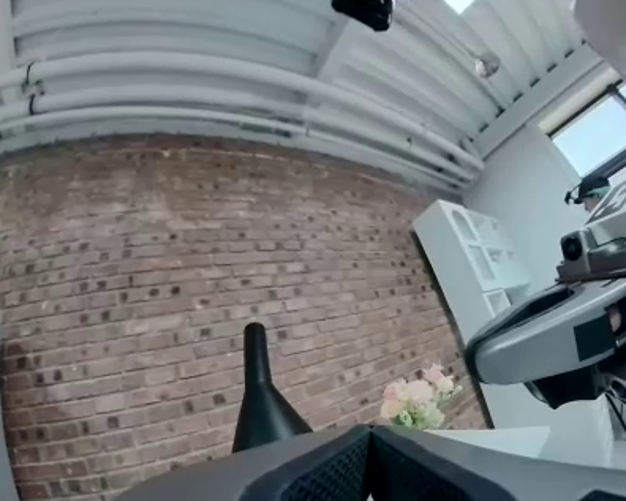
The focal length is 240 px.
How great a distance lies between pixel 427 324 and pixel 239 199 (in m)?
1.29

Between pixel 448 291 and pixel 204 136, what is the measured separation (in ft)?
5.91

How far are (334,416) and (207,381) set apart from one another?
1.579ft

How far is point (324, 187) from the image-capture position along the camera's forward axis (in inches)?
67.09

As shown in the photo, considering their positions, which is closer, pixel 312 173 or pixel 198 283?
pixel 198 283

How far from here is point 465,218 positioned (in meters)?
1.69

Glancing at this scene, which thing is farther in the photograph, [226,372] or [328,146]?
[328,146]

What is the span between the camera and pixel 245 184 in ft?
4.66

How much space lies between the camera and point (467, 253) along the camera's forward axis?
121.6cm

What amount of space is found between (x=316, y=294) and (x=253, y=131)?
1.07 m

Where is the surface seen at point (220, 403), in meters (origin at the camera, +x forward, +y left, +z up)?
(0.680, 0.329, -0.486)

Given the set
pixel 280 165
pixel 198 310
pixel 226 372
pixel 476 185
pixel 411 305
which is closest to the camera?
pixel 226 372

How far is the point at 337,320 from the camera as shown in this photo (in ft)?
3.48

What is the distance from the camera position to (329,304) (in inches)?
43.25

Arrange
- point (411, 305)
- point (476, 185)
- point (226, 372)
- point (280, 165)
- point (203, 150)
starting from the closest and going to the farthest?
point (226, 372) → point (411, 305) → point (203, 150) → point (280, 165) → point (476, 185)

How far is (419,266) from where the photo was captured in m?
1.59

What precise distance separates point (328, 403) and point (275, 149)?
5.296 ft

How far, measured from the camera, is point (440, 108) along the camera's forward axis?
2.13m

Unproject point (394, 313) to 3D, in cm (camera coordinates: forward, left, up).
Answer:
(121.4, -44.1, -33.8)

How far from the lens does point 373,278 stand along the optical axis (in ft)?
4.35

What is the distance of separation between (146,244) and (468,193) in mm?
2729

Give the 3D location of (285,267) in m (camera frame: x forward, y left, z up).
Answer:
(1.142, 0.131, -0.080)

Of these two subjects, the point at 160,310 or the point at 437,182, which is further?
the point at 437,182
